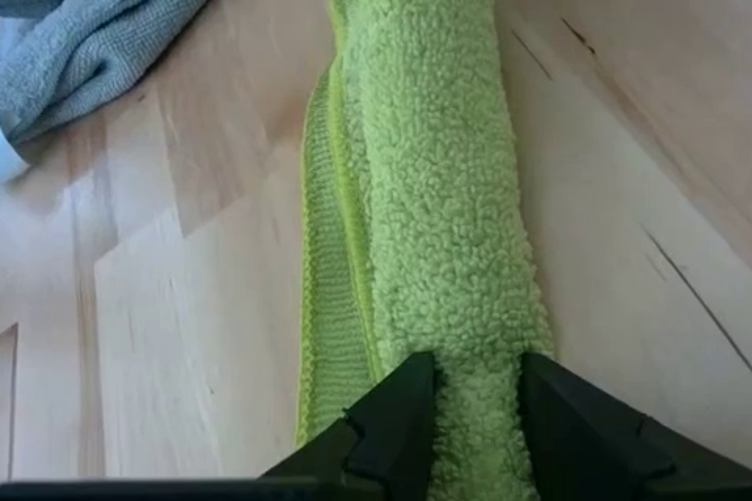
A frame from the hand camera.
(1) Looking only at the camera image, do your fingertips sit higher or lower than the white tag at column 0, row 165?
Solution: lower
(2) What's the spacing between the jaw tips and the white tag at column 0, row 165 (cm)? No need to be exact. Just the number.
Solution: 20
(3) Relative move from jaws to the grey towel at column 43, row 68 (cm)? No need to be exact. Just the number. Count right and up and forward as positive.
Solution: [-15, 7, 10]
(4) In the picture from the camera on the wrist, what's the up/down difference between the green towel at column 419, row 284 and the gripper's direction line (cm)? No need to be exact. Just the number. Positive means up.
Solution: 2
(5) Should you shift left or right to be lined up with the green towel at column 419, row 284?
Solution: left
